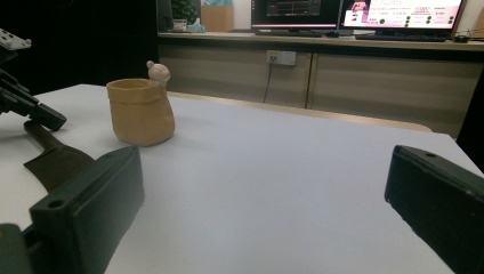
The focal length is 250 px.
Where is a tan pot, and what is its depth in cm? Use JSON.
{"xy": [142, 112], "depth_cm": 31.1}
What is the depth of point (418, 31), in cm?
139.0
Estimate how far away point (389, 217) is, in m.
0.213
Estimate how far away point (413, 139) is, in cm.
35.0
